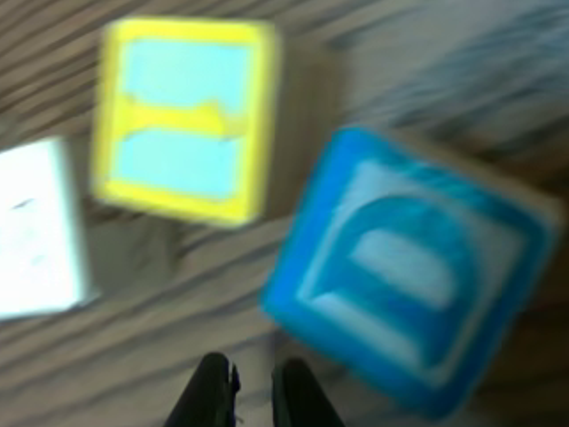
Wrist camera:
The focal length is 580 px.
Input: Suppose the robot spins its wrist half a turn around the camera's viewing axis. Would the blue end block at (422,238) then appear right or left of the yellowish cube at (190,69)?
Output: Left.
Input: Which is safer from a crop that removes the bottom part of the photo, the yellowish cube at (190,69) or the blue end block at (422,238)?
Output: The yellowish cube.
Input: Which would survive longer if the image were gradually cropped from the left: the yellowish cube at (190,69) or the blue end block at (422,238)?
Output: The blue end block.
